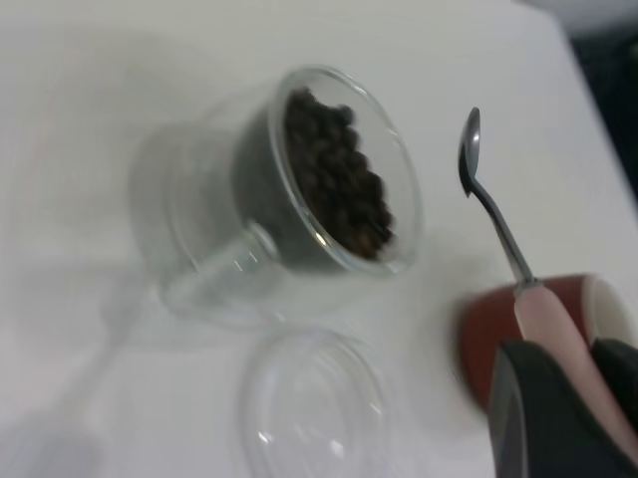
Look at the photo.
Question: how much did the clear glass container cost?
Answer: can't tell from the photo

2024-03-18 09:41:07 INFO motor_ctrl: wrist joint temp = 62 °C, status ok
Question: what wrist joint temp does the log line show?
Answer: 62 °C

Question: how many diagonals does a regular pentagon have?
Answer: a regular pentagon has five diagonals.

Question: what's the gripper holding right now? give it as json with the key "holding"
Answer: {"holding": "spoon with a pink handle"}

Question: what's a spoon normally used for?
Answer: stirring, scooping or eating food

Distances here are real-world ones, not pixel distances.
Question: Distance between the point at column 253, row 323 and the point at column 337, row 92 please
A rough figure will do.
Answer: From the point at column 253, row 323 to the point at column 337, row 92 it is 111 mm.

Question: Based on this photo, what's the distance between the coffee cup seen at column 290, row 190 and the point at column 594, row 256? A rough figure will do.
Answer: A straight line from the coffee cup seen at column 290, row 190 to the point at column 594, row 256 would be 524 mm long.

